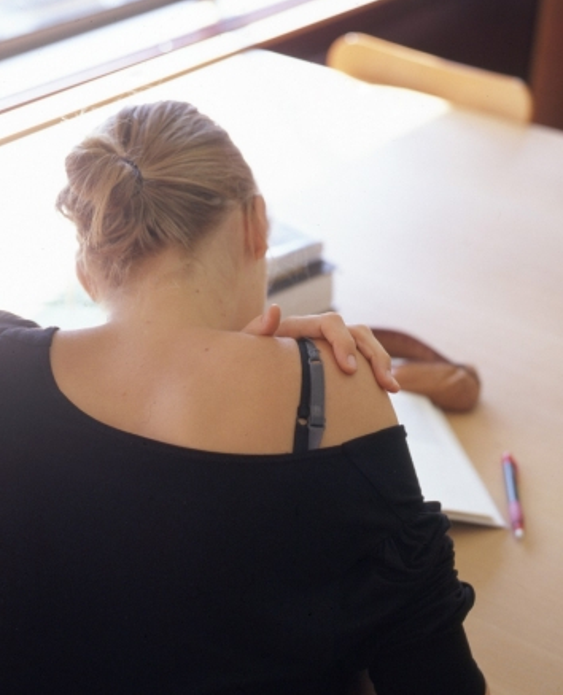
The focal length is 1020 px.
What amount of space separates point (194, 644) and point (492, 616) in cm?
35

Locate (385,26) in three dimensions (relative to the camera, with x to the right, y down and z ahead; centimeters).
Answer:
(31, -94, 299)

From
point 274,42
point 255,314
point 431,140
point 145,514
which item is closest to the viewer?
point 145,514

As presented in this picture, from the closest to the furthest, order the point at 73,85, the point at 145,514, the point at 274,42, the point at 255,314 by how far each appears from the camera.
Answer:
the point at 145,514, the point at 255,314, the point at 73,85, the point at 274,42

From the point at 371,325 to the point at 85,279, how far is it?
1.84ft

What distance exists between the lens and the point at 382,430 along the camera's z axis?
845mm

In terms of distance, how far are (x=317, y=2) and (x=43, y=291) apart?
1475 mm

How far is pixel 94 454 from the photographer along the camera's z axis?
0.78 m

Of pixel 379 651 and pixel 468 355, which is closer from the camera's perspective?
pixel 379 651

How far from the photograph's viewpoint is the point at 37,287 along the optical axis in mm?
1363

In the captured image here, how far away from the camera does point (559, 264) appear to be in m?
1.58

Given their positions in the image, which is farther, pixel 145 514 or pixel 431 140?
pixel 431 140

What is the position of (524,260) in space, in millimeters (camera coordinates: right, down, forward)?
(382, -138, 1600)

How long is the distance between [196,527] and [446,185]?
3.91ft

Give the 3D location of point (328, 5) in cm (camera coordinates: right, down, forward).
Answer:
(12, -85, 252)

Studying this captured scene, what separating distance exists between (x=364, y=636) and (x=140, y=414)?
26cm

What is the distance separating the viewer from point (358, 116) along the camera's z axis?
202 centimetres

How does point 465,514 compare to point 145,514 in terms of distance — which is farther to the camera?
point 465,514

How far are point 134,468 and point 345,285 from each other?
32.2 inches

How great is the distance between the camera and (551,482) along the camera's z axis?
118cm

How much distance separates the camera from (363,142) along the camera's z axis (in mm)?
1943

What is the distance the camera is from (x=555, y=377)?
1.35 meters

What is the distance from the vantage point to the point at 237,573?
79 centimetres
